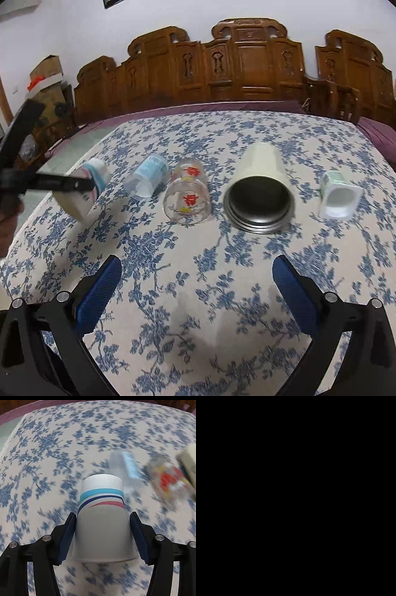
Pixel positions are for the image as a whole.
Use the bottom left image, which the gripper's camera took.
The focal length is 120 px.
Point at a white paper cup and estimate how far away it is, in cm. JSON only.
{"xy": [102, 519], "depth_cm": 9.9}
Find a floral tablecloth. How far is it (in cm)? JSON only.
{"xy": [49, 445], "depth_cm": 30.7}
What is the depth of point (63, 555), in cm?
7.3
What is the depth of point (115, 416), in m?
0.389
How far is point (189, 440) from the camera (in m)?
0.350
